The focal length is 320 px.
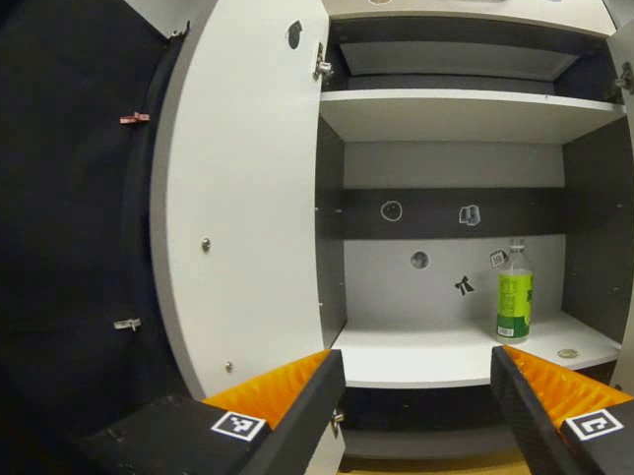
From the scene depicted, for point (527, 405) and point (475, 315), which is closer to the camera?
point (527, 405)

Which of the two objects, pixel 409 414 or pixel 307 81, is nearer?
pixel 307 81

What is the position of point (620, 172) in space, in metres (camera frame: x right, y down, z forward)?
(0.473, -0.109, 0.315)

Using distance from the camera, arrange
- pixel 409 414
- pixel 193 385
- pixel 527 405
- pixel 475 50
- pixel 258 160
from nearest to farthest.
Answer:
pixel 527 405 < pixel 193 385 < pixel 258 160 < pixel 475 50 < pixel 409 414

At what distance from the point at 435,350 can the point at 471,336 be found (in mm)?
93

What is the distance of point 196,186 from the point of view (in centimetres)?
18.7

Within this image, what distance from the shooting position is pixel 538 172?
1.790ft

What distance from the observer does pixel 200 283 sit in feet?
0.629

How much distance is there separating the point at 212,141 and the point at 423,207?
1.700 feet

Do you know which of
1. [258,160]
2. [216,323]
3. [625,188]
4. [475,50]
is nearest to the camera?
[216,323]

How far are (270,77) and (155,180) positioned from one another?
16.6cm

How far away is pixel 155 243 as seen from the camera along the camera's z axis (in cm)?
16.8

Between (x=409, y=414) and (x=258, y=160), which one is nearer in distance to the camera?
(x=258, y=160)

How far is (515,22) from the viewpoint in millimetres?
291

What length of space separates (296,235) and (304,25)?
0.288 metres

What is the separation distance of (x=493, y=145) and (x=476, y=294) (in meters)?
0.380

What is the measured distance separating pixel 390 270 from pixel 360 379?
0.299m

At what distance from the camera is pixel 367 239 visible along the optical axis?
0.661 metres

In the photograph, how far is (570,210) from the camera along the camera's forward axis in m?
0.505

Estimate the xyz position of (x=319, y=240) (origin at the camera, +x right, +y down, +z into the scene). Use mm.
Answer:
(3, 5, 490)

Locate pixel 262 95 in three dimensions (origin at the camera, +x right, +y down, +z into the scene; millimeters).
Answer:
(-57, -137, 252)

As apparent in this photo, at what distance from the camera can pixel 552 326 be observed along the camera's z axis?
0.481m

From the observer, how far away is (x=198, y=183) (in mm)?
188
